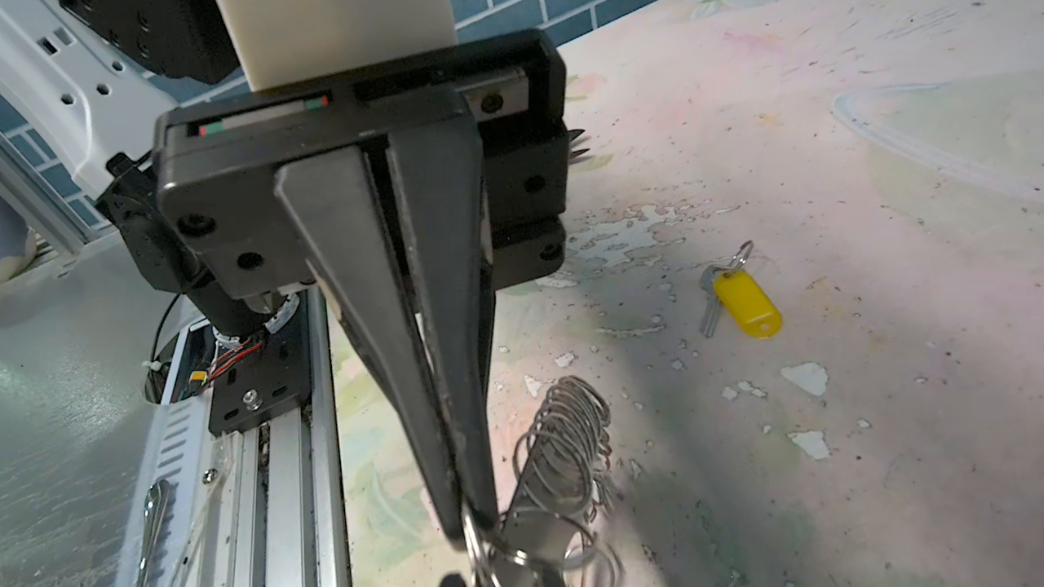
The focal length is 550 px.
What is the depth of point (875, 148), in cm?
37.5
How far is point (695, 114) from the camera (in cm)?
46.8
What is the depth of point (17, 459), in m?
0.420
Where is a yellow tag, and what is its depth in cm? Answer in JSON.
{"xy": [736, 289], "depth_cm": 32.1}
